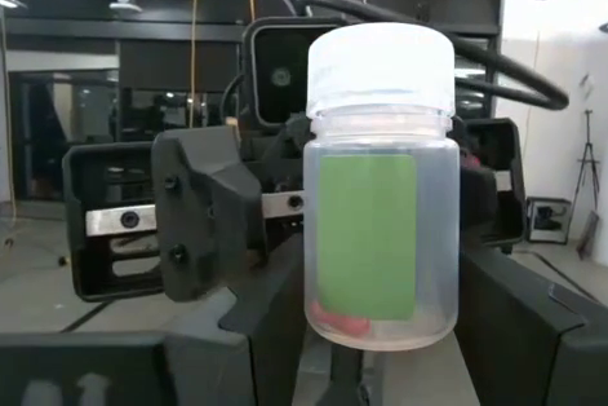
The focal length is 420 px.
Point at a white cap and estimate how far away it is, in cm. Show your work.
Pixel: (377, 62)
Endpoints: (307, 70), (453, 69)
Size in pixels = √((453 − 307)² + (70 − 69)²) = 146 px
Actual size ≈ 3.1 cm
Distance = focal length × actual size / size in pixels = 420 × 3.1 / 146 = 8.9 cm
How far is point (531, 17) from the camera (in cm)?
412.5
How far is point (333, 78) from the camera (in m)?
0.086
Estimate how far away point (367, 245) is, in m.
0.081
